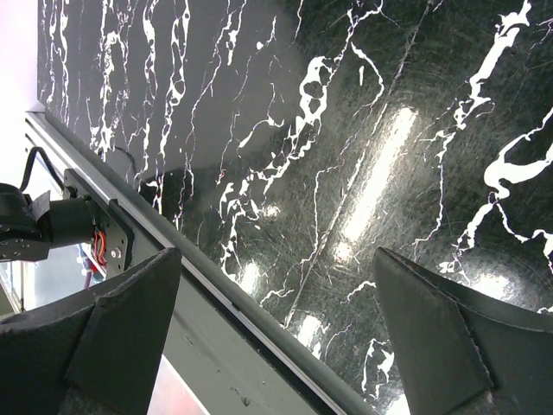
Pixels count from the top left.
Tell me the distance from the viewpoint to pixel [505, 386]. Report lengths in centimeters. 6.4 cm
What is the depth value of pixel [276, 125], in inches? 10.1 in
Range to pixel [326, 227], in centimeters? 24.0 cm
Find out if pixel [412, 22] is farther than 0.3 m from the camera Nope
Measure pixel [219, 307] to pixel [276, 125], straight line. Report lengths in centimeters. 18.7 cm
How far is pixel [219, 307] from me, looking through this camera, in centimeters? 33.5 cm
